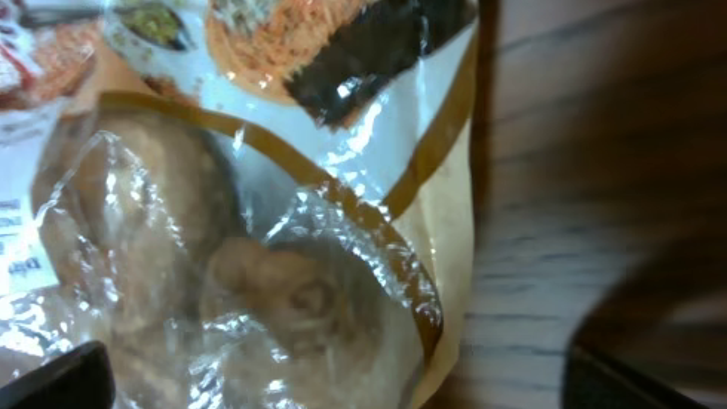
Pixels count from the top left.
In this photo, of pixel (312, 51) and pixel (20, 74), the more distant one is pixel (20, 74).
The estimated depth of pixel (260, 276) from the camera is 92 mm.
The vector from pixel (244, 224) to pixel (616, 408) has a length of 73 mm.
